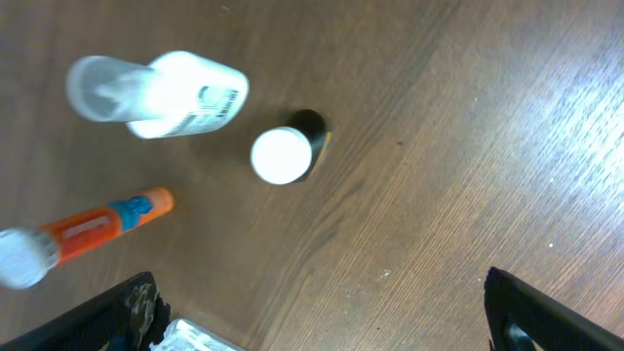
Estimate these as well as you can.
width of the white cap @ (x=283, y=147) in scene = 3 cm.
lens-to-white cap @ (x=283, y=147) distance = 17 cm.
